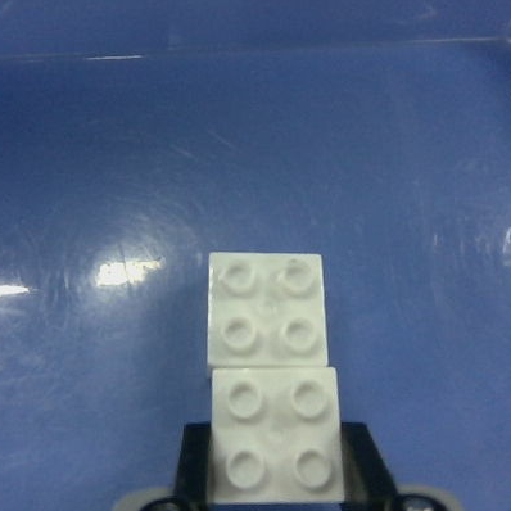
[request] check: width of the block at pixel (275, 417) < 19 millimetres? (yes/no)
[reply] No
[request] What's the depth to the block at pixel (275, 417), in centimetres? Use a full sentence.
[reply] In camera coordinates, the block at pixel (275, 417) has a depth of 14.6 centimetres.
